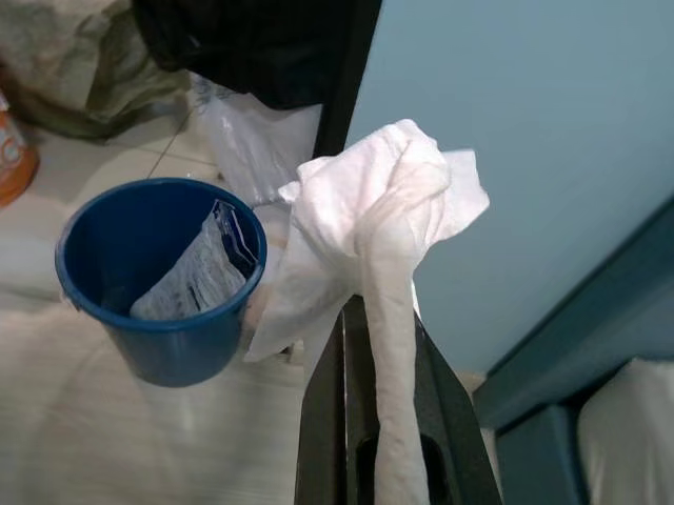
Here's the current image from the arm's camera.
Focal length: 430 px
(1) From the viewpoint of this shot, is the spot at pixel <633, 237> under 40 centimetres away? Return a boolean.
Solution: false
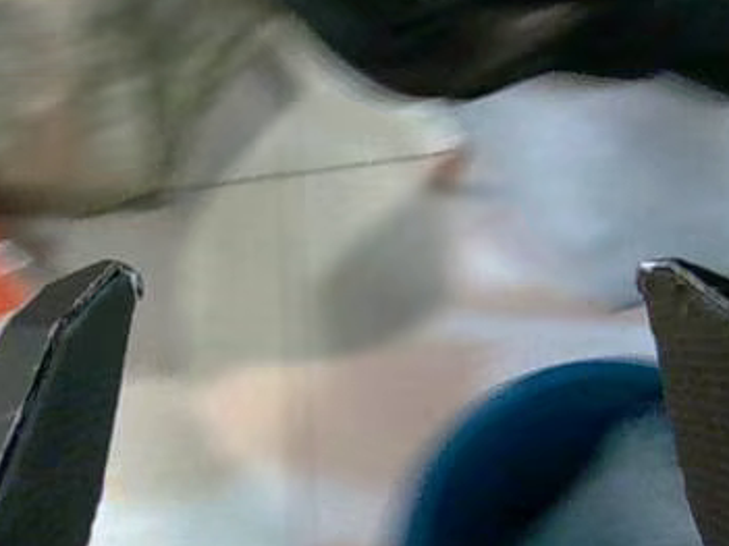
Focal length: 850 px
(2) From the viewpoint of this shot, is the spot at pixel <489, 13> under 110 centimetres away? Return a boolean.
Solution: true
